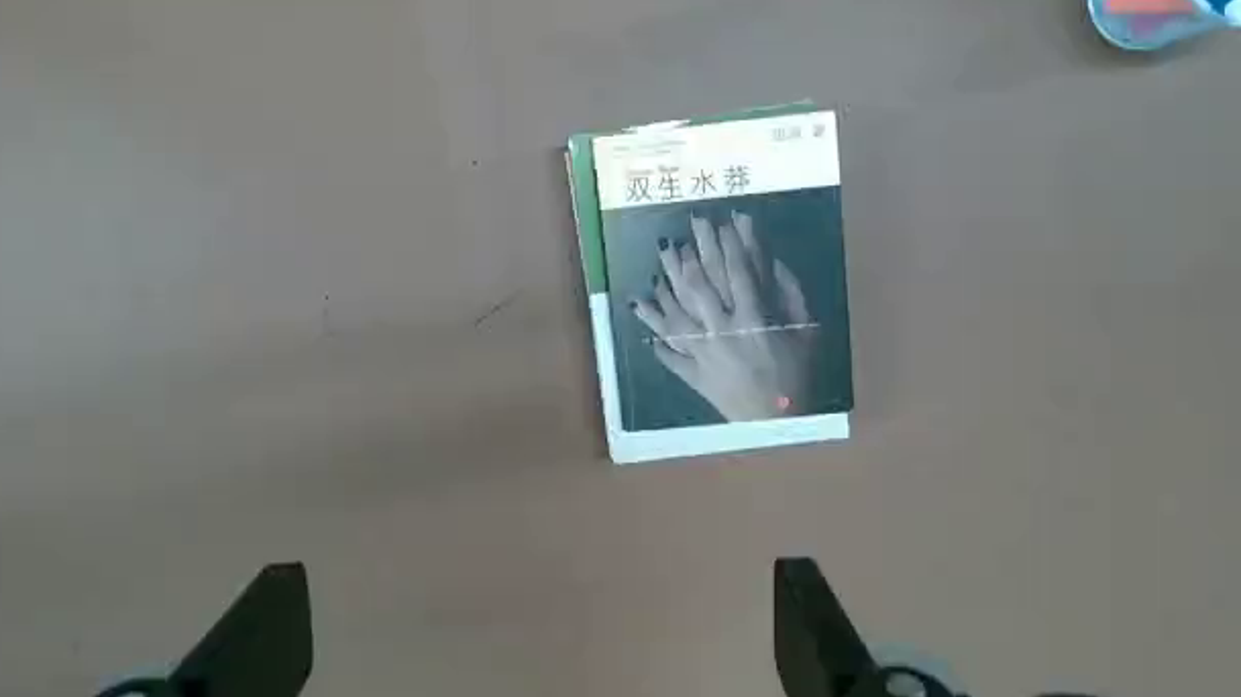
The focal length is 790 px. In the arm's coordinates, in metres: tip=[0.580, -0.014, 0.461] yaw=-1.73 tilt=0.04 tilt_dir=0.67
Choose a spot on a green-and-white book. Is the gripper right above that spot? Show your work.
Green-and-white book: at (591, 249)
Spot straight below the gripper: (598, 311)
Offset right in the image ≈ -0.004 m
Offset up in the image ≈ 0.045 m
Image right, in the arm's axes = (cos(yaw), sin(yaw)) = (cos(-1.73), sin(-1.73)) = (-0.159, -0.987)
Image up, in the arm's axes = (-sin(yaw), cos(yaw)) = (0.987, -0.159)
Move = offset right × image right + offset up × image up = -0.004 × (-0.159, -0.987) + 0.045 × (0.987, -0.159) = (0.045, -0.003) m
Target = tip + move = (0.580, -0.014) + (0.045, -0.003) = (0.625, -0.017) m
Length of the move = √(0.045² + (-0.003)²) = 0.045 m
Lined up (within 0.02 m)? 0.045 ≥ 0.02, so no
